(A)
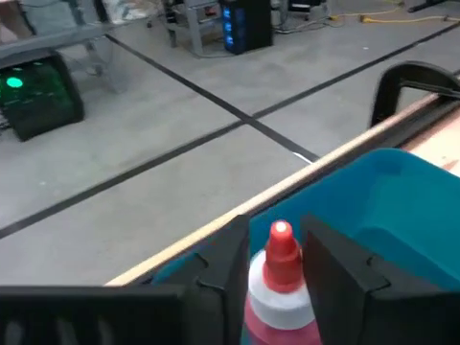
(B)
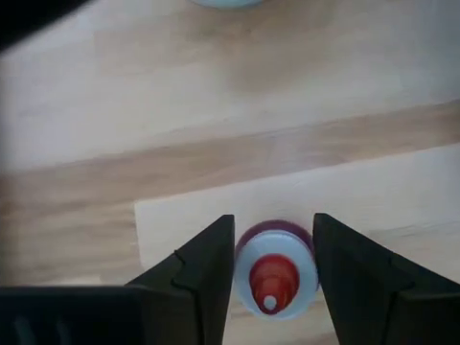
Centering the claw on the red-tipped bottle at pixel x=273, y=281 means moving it 0.2 centimetres to the left and 1.0 centimetres down.
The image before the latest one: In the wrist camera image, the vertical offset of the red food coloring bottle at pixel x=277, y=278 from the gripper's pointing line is 0.9 centimetres down.
